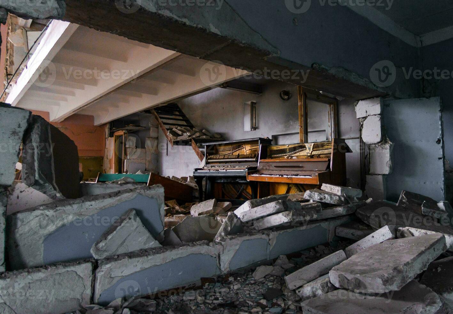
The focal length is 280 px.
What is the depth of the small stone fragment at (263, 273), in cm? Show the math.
Edge pixels: (253, 278), (272, 266)
Actual size ≈ 20.4 cm
Apparent size = sqrt((272 - 253)^2 + (278 - 266)^2) = 22 px
Depth = focal length * actual size / apparent size = 280 * 20.4 / 22 = 259.6 cm
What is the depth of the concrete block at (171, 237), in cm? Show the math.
Edge pixels: (162, 243), (182, 243)
Actual size ≈ 17.4 cm
Apparent size = 182 - 162 = 20 px
Depth = focal length * actual size / apparent size = 280 * 17.4 / 20 = 243.6 cm
